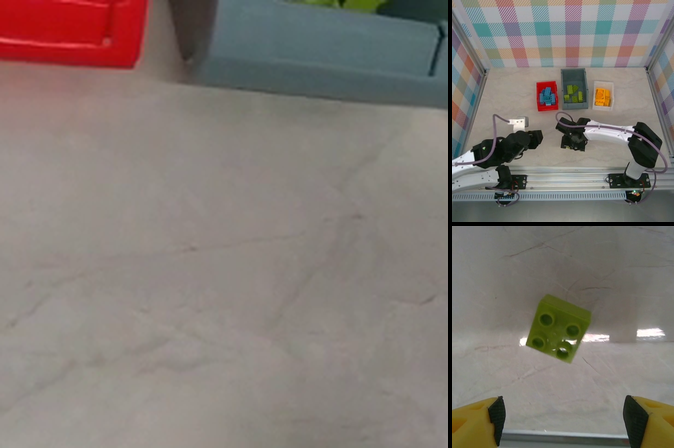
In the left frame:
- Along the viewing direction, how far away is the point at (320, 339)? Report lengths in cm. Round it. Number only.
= 38
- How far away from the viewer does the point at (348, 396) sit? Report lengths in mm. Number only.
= 377
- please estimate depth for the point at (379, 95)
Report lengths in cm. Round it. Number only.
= 43
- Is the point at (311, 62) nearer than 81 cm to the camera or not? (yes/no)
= Yes
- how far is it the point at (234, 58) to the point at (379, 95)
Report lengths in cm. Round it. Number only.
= 8
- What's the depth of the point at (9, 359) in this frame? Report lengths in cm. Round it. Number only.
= 32
